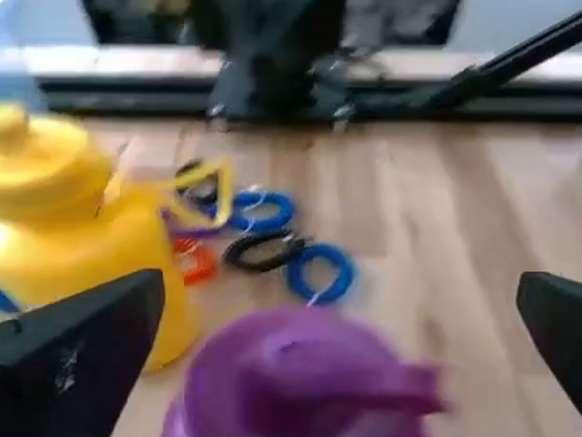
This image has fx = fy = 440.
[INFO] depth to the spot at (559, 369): 3.6 inches.
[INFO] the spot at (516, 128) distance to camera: 21.7 inches.
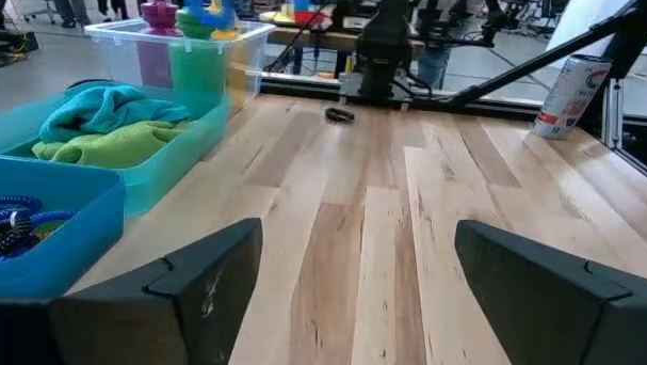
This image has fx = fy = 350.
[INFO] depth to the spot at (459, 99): 30.5 inches.
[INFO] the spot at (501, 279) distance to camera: 3.6 inches.
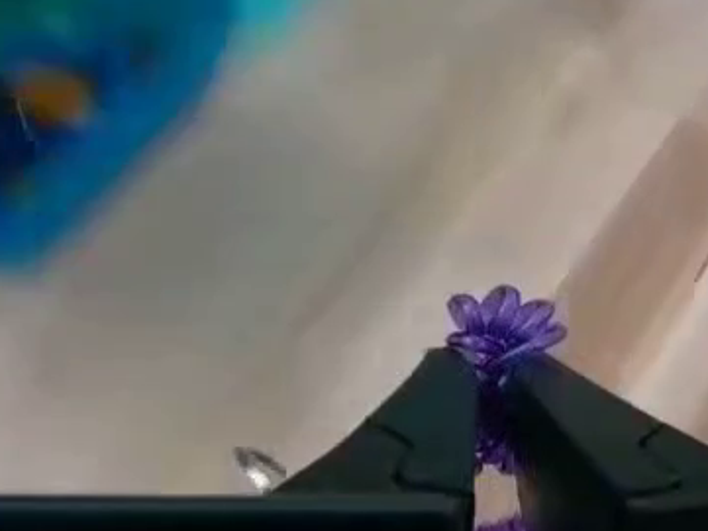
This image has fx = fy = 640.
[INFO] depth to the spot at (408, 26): 10.7 inches.
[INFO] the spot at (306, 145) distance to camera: 9.6 inches.
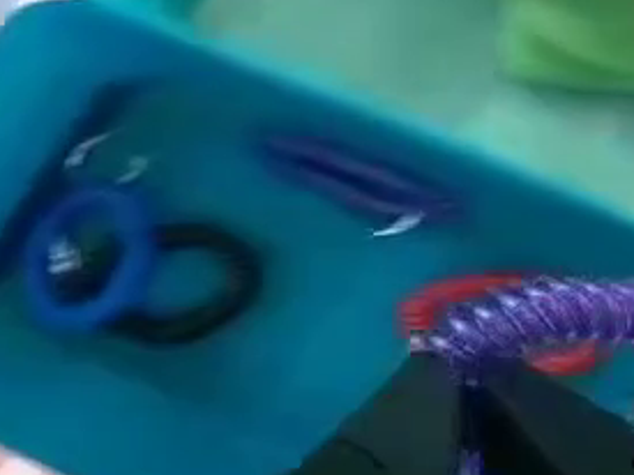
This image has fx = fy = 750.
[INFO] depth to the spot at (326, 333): 9.3 inches.
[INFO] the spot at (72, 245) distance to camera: 9.7 inches.
